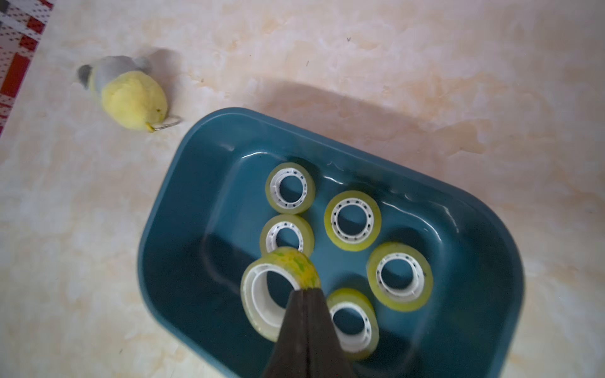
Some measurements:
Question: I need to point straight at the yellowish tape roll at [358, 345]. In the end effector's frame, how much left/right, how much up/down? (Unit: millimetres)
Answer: 44 to the right, 97 down

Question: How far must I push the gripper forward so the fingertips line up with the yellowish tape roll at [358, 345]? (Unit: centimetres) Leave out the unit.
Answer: 3.9

